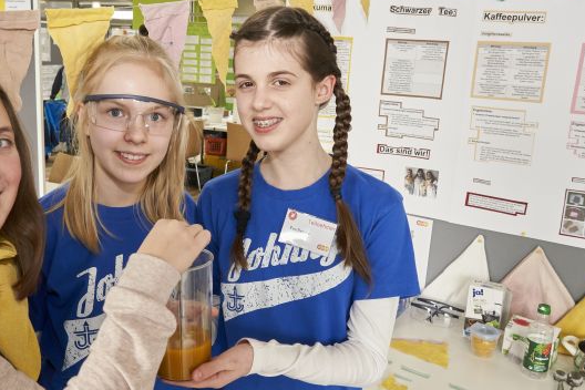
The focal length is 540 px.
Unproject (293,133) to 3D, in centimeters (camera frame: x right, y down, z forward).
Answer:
(0, -14, 120)

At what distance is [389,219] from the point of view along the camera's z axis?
4.05ft

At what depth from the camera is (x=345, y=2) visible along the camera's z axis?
228cm

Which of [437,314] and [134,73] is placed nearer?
[134,73]

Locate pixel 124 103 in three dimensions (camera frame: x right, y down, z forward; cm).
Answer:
(-42, -23, 131)

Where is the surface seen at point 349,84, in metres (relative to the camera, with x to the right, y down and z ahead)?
(0.24, -0.47, 2.31)

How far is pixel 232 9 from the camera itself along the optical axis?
232 cm

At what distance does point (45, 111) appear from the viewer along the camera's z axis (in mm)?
6785

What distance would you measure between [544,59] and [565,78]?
10 centimetres

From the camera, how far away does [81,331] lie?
4.08ft

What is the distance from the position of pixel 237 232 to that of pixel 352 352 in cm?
37

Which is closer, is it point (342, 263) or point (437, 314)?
point (342, 263)

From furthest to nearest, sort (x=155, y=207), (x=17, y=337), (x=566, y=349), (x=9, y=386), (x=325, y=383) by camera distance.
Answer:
(x=566, y=349)
(x=155, y=207)
(x=325, y=383)
(x=17, y=337)
(x=9, y=386)

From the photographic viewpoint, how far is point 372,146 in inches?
90.5

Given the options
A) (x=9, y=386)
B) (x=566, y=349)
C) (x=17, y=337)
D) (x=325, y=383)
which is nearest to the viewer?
(x=9, y=386)

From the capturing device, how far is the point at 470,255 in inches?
86.5

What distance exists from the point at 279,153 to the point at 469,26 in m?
1.16

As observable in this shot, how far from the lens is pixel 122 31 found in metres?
1.58

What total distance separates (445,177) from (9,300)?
1675mm

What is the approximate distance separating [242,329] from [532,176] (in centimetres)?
129

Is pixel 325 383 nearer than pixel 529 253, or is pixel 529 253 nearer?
pixel 325 383

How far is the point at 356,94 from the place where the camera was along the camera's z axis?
90.5 inches

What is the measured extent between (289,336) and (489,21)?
142 cm
